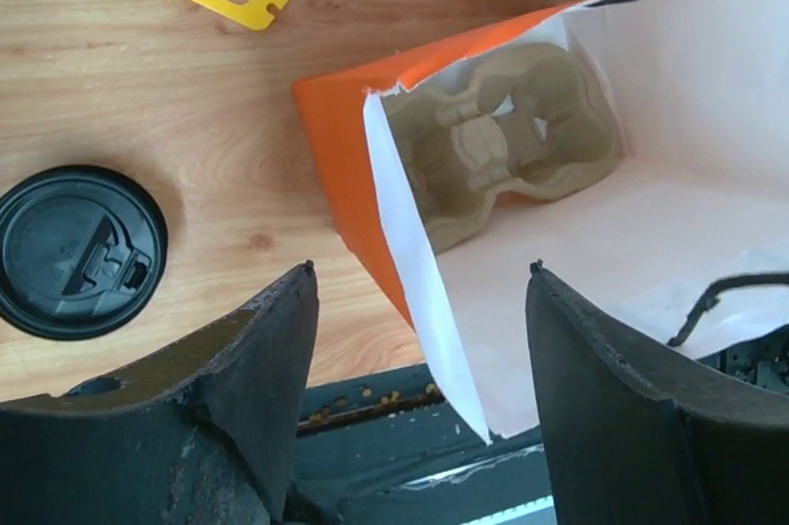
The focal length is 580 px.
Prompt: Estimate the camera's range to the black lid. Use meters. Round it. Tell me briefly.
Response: The camera is 0.32 m from the black lid.

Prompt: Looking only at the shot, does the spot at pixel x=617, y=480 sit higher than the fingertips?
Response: No.

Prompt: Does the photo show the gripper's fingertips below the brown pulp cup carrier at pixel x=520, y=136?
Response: Yes.

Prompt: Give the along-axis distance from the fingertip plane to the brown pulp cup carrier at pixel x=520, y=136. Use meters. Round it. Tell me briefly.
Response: 0.23 m in the pointing direction.

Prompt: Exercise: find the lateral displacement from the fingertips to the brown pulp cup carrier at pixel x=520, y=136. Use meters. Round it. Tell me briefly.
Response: Looks like 0.07 m right.

